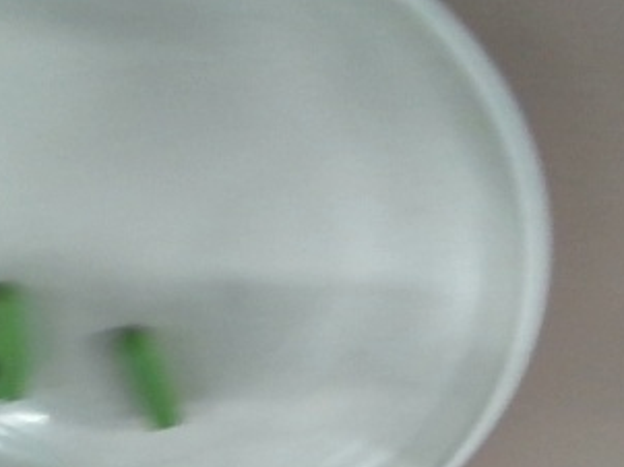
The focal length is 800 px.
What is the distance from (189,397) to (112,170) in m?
0.070

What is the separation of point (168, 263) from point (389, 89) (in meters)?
0.068

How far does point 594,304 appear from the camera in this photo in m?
0.235

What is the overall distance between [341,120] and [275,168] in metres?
0.019

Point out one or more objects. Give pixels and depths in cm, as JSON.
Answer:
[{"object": "beige plate", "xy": [184, 91], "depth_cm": 17.8}]

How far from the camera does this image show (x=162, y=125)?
7.12 inches

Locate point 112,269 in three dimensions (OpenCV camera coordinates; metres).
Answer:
(-0.050, 0.009, 0.196)

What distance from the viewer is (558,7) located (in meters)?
0.190

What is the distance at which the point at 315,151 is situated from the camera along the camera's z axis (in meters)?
0.190

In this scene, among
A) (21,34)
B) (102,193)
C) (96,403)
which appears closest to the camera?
(21,34)

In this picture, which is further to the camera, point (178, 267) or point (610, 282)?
point (610, 282)

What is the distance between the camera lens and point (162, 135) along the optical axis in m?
0.182

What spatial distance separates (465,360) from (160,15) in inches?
4.51

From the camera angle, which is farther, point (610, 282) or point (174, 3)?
point (610, 282)

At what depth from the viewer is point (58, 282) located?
194mm

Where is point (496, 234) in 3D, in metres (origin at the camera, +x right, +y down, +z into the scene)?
(0.043, 0.000, 0.193)

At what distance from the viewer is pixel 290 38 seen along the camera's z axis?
6.82 inches

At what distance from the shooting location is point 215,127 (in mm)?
183
